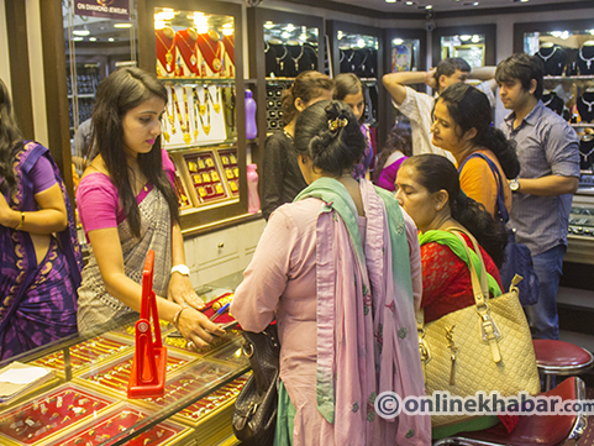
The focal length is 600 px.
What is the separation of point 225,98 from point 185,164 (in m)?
0.59

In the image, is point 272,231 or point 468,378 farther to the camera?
point 468,378

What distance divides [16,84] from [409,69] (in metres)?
4.98

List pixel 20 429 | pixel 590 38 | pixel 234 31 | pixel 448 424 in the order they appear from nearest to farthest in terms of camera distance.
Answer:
pixel 20 429, pixel 448 424, pixel 234 31, pixel 590 38

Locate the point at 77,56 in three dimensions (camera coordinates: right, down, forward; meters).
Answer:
(-1.20, -0.91, 3.18)

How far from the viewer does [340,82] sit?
329cm

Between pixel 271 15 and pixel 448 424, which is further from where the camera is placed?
pixel 271 15

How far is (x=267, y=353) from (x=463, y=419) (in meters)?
0.65

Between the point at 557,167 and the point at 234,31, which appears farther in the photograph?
the point at 234,31

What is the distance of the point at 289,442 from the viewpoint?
4.96ft

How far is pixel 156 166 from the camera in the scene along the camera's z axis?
209 centimetres

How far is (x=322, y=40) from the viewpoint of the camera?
527 cm

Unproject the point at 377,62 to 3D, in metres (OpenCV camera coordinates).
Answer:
(0.88, -1.76, 6.61)

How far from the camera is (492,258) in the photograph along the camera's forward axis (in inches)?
86.3

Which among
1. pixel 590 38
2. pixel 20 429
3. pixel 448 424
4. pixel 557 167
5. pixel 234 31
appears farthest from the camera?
pixel 590 38

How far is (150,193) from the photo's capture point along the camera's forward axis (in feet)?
6.70

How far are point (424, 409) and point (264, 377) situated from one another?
1.36 ft

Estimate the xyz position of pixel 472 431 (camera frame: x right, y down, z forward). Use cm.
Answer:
(53, 63, 185)

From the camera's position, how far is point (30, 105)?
3048mm

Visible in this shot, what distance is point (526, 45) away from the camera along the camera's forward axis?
679cm

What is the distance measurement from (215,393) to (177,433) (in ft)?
0.64

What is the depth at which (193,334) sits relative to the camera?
1722 mm

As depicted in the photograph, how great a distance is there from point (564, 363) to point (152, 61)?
2667 mm
